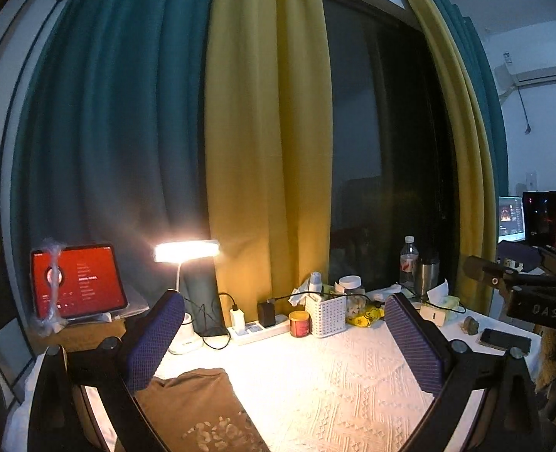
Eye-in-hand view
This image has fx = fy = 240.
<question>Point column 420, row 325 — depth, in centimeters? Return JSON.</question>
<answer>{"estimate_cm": 7.5}</answer>
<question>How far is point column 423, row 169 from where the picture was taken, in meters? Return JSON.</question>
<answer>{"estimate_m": 1.032}</answer>
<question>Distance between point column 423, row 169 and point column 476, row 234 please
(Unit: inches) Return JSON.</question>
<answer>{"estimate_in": 19.0}</answer>
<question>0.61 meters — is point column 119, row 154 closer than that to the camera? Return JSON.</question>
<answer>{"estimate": true}</answer>
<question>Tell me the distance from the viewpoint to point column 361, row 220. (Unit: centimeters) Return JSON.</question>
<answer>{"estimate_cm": 103.1}</answer>
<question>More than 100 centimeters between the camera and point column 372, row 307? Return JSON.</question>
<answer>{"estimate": false}</answer>
